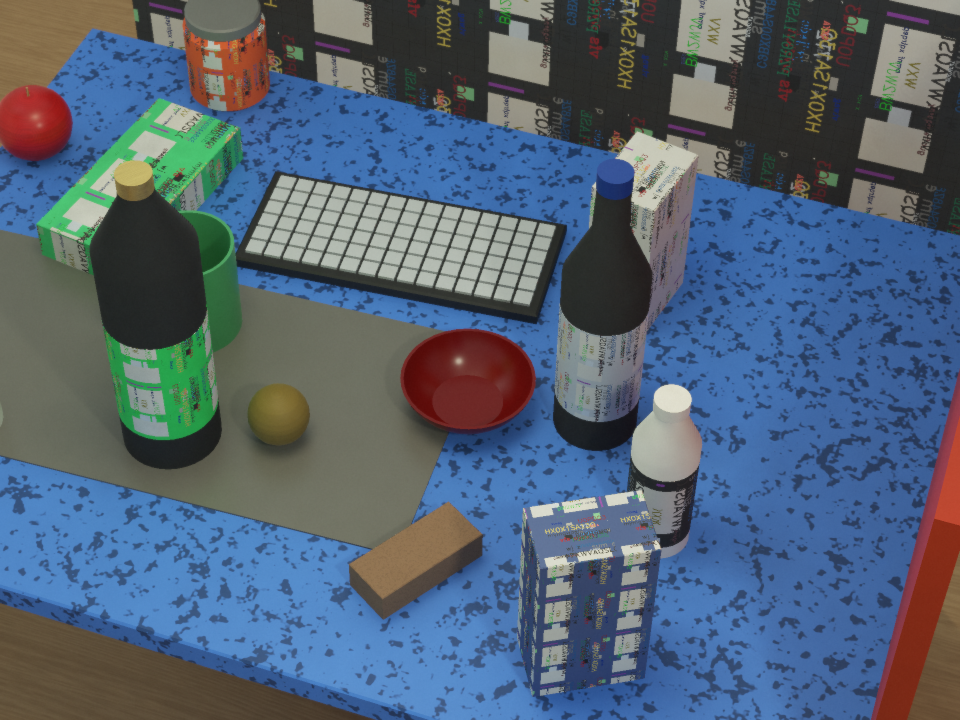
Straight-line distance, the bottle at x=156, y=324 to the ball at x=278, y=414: 0.16 m.
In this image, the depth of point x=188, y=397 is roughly 1.71 m.
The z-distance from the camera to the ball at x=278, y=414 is 1.75 m.
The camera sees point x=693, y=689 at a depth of 1.63 m.
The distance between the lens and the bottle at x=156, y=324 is 1.64 m.
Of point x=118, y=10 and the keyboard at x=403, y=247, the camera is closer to the keyboard at x=403, y=247.
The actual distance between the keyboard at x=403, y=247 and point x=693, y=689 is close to 0.55 m.
